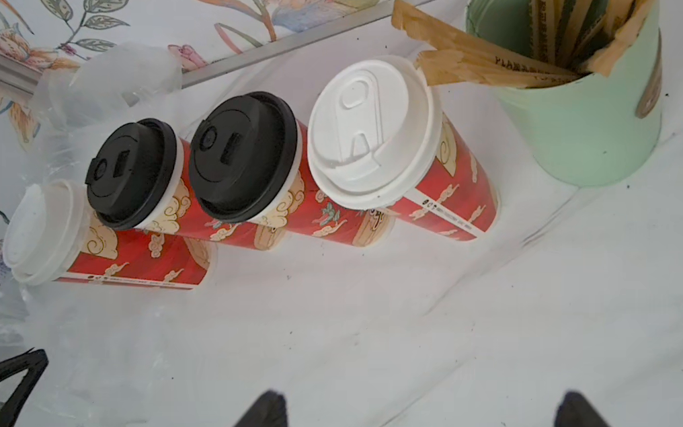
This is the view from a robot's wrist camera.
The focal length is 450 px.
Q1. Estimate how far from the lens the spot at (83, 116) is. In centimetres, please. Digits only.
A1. 73.2

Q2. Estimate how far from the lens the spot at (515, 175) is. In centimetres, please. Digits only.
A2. 37.5

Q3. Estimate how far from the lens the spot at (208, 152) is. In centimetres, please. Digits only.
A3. 32.7

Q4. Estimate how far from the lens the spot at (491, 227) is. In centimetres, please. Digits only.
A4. 37.7

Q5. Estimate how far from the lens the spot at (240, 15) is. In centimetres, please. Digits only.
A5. 62.6

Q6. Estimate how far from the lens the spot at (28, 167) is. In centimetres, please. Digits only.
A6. 85.0

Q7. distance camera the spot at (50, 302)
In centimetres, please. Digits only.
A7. 76.6

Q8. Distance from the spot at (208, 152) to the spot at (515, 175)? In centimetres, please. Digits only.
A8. 24.6

